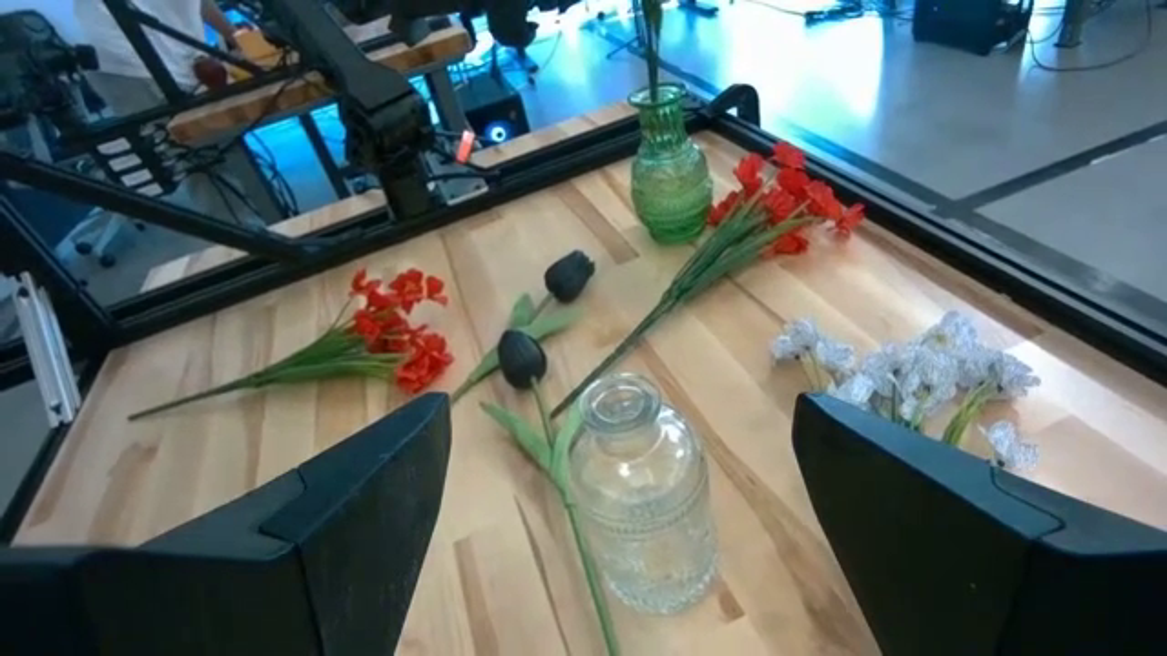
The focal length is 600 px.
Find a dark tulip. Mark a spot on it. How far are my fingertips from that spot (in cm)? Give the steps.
Where the fingertips would meet: pixel (639, 425), depth: about 10.9 cm
Dark tulip: pixel (569, 274), depth: about 50.5 cm
Forward = object depth - fingertip depth = 50.5 - 10.9 = 39.6 cm
Right of the fingertips: about -2.0 cm
Down from the fingertips: about -6.1 cm
Distance = sqrt(forward^2 + right^2 + down^2) = sqrt(39.6^2 + (-2.0)^2 + (-6.1)^2) = 40.1 cm
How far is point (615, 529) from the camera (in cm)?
25.2
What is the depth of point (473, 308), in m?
0.541
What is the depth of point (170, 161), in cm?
163.7
